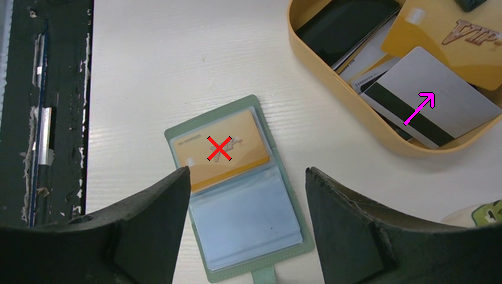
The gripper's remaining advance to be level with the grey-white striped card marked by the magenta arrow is 8.6 centimetres.
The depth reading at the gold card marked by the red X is 25.2 centimetres.
